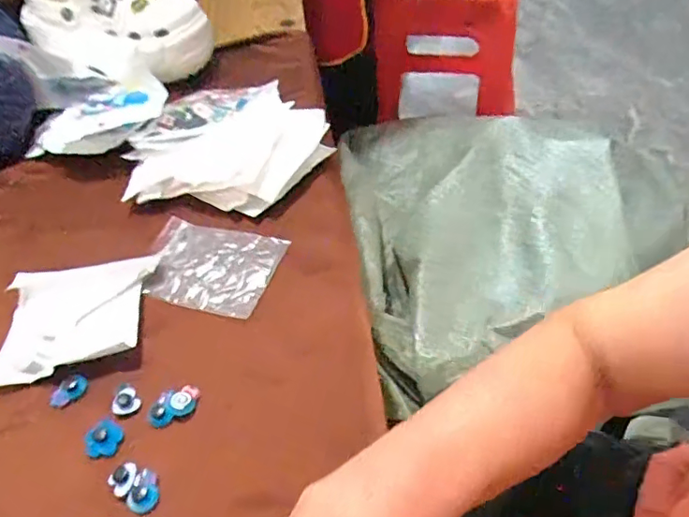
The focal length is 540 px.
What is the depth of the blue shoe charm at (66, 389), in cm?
39.9
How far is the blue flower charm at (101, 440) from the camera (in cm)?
37.0
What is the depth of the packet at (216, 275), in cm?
46.2
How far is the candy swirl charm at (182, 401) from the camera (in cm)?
38.7
